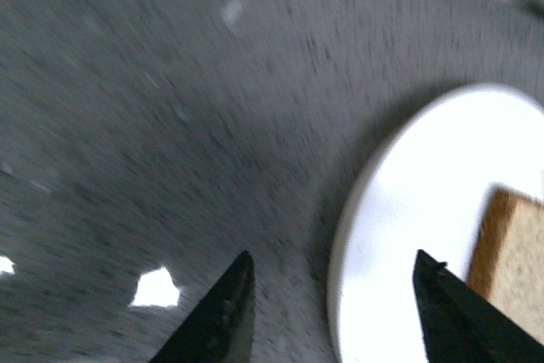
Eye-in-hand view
**Question:** Move the end effector until it points at the bread — how far in each direction, sideways and vertical in millimeters? No need to be exact. Don't use digits.
**Answer:** Right: one hundred twenty-three millimetres and down: seventy-two millimetres

**Question:** Camera view: the plate at 419,196 left or right of the gripper?
**Answer:** Right

**Question:** Along the line the hand is pointing, how far ahead of the fingertips does the bread lie in millimeters? No need to be exact. Don't use digits.
**Answer:** Eighty-three millimetres

